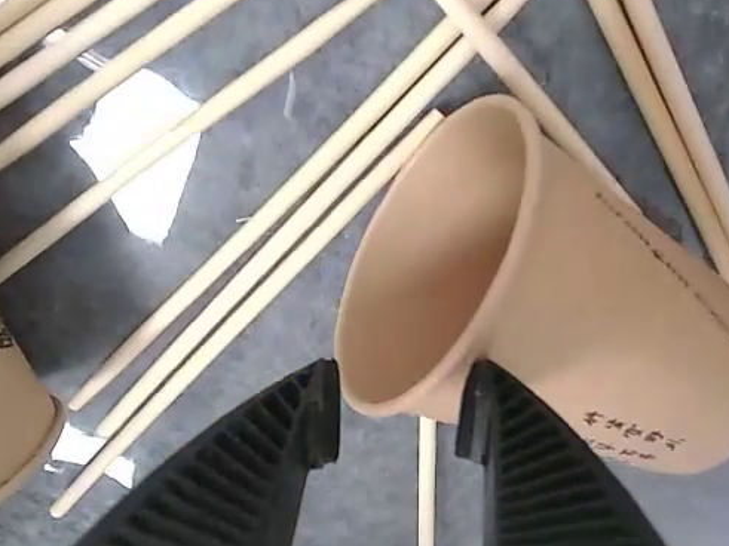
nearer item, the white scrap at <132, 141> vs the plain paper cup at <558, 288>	the plain paper cup
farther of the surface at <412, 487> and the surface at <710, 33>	the surface at <412, 487>
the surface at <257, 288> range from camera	202 mm
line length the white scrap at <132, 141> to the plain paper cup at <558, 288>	117 mm
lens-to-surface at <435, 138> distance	173 mm
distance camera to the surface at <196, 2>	161 mm
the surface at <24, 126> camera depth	176 mm
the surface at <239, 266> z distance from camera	198 mm
